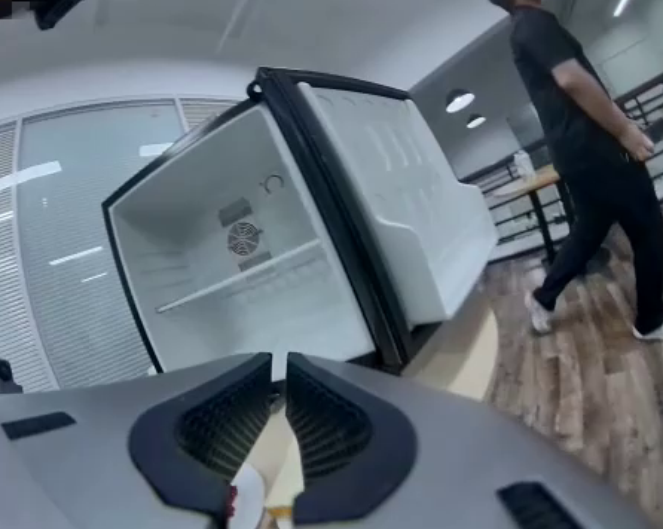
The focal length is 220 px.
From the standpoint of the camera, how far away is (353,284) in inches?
12.37

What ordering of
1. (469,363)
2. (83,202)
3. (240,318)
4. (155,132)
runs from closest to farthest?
(469,363) → (240,318) → (83,202) → (155,132)

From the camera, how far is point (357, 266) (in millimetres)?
275

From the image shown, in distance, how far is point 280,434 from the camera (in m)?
0.26

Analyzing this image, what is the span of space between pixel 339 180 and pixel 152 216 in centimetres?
42.7

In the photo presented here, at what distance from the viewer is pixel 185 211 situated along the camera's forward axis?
0.47m

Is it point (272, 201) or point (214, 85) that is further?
point (214, 85)

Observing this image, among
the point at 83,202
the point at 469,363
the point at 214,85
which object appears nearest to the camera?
the point at 469,363

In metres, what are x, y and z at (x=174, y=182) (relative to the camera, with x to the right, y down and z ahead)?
(-0.295, -0.158, 0.342)

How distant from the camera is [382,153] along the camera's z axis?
0.35 m

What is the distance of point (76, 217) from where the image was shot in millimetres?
627

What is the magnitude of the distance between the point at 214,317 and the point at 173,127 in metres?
1.39

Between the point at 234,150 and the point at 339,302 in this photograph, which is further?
the point at 339,302

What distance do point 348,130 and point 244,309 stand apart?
0.46m

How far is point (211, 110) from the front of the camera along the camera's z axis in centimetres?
131.4

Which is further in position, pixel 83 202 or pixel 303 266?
pixel 83 202

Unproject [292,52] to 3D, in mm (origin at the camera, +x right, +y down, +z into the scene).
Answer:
(-340, -2559, 2036)

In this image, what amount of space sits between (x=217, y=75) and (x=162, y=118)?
31.09 inches

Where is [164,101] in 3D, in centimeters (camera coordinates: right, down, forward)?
(-111.0, -114.5, 104.3)

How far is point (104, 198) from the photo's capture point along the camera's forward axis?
74.2cm

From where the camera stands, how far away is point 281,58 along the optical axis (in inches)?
77.86

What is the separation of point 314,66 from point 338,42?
1.455 ft

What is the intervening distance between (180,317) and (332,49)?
11.228 feet
